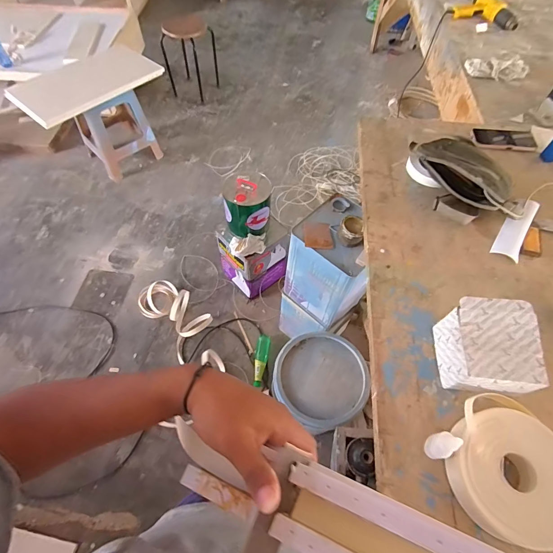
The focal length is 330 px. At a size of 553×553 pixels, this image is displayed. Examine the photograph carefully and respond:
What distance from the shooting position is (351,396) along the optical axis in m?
1.04

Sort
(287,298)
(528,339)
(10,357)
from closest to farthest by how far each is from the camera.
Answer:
1. (528,339)
2. (287,298)
3. (10,357)

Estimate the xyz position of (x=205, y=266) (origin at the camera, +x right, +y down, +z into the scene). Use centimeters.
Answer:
(-36.9, -5.3, 172.8)

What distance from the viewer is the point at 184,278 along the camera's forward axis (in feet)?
5.50

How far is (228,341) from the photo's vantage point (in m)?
1.50

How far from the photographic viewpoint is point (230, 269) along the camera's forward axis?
1617 millimetres

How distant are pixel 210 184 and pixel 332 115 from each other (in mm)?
1138

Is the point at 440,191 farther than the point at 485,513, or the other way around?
the point at 440,191

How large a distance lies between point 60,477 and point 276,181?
1.77m

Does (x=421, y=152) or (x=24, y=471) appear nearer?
(x=24, y=471)

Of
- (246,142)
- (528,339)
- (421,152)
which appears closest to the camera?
(528,339)

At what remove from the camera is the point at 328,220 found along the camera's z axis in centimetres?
99.9

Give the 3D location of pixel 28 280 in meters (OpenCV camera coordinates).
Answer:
(-1.240, 0.021, 1.663)

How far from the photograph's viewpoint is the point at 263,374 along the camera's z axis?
1419mm

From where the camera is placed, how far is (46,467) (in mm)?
304

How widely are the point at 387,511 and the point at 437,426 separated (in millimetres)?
384

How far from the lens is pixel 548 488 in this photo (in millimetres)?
484

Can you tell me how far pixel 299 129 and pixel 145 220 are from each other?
127.2 cm

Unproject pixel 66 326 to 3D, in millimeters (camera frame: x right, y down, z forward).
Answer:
(-960, 227, 1519)

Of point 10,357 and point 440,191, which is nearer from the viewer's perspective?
point 440,191

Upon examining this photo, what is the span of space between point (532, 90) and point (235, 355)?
1501 millimetres

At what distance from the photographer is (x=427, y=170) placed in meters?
0.84

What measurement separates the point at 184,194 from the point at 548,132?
1731 millimetres
